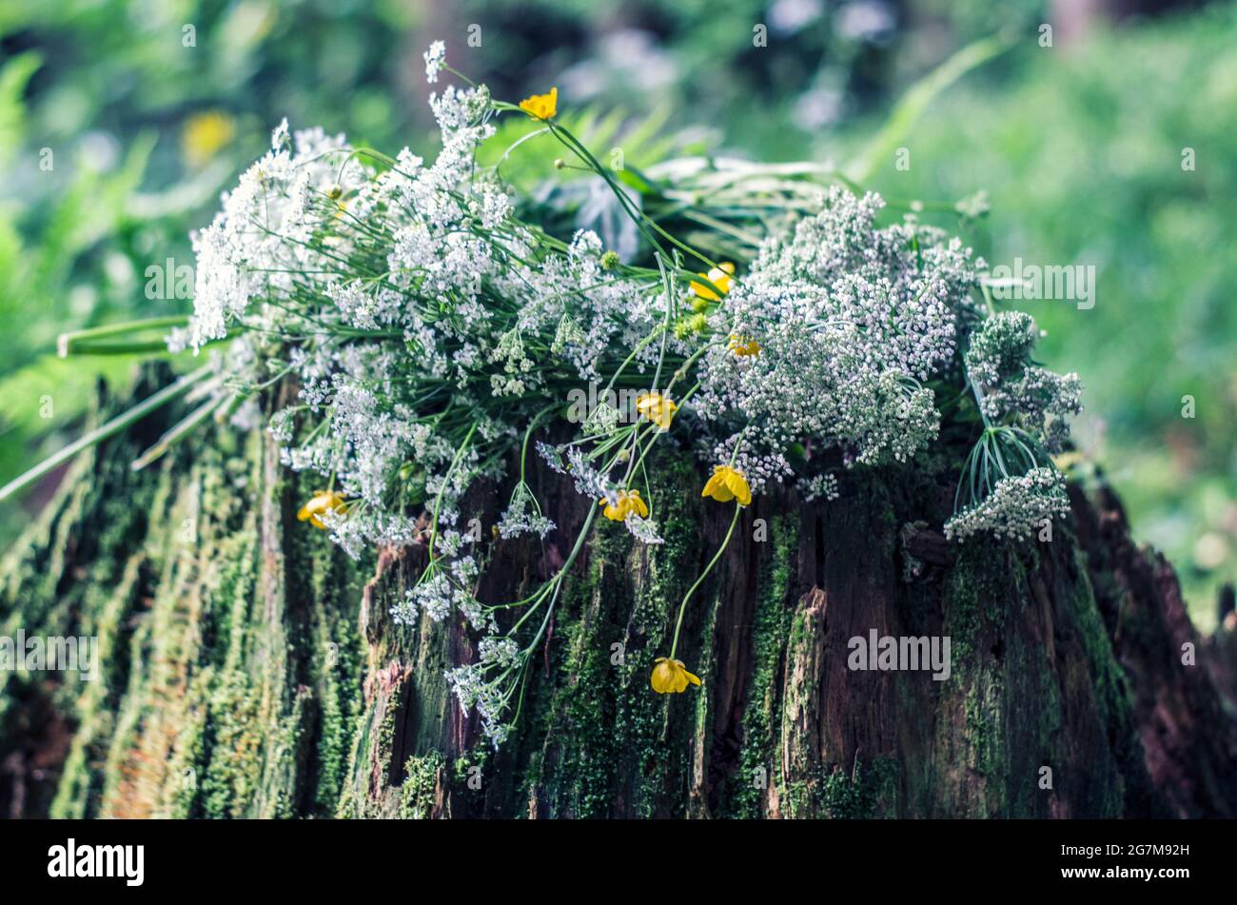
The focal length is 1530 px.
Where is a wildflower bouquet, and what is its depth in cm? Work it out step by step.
Location: (557, 317)
Edges: (67, 339), (1076, 383)
Apparent span = √((1076 - 67)² + (383 - 339)²) = 1010 px
Real span ≈ 40.7 cm
Distance = focal length × real span / apparent span = 1530 × 40.7 / 1010 = 61.7 cm
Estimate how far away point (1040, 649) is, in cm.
63.5
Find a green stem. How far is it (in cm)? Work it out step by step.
Location: (701, 579)
Edges: (671, 658), (741, 506)
Apparent span = √((741 - 671)² + (658 - 506)²) = 167 px
Real span ≈ 6.4 cm
Distance = focal length × real span / apparent span = 1530 × 6.4 / 167 = 58.6 cm
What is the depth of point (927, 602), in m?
0.64
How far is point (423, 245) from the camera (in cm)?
58.6
